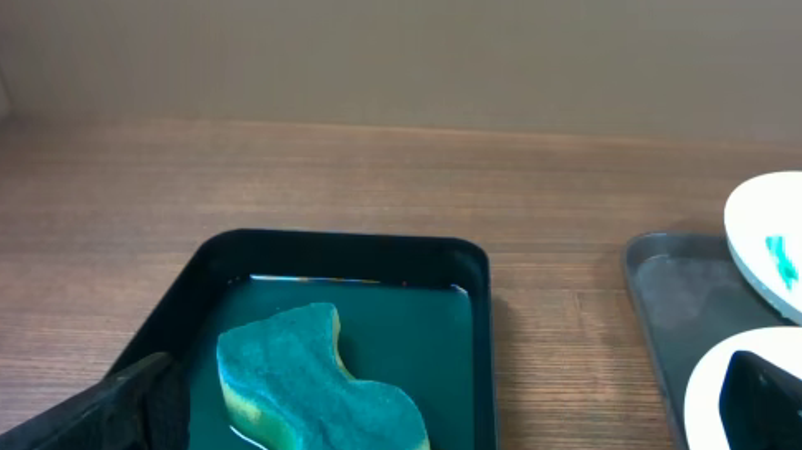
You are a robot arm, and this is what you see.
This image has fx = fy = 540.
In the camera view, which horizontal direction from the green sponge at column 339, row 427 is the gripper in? right
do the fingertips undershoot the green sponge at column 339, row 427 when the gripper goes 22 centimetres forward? no
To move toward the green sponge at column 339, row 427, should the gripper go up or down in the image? down
